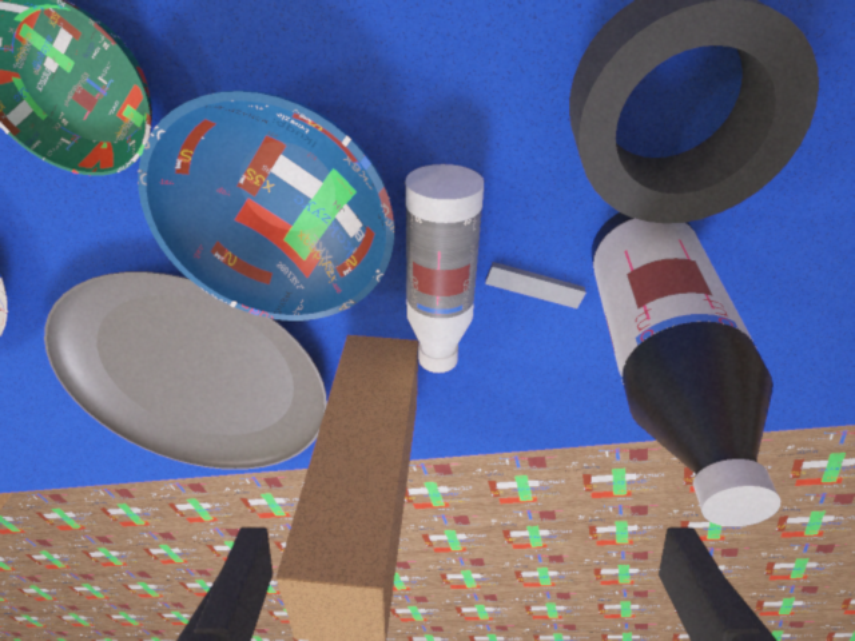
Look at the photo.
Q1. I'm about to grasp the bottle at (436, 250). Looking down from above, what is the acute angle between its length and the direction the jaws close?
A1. 89°

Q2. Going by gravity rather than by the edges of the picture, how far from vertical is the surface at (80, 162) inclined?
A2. 21°

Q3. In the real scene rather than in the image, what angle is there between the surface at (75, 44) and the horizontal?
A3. 0°

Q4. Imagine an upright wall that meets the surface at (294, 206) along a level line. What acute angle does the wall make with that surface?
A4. 90°

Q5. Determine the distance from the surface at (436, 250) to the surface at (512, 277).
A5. 8.1 cm

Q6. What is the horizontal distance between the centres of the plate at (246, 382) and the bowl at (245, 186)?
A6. 21.7 cm

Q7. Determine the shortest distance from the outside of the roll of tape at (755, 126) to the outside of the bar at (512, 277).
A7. 8.3 cm

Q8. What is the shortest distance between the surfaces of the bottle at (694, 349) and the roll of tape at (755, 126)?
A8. 1.3 cm

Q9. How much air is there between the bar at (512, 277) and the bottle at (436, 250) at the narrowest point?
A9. 1.2 cm

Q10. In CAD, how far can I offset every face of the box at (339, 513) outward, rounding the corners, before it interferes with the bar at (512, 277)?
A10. 8.2 cm

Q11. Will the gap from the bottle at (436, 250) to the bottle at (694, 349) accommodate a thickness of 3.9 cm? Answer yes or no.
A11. yes

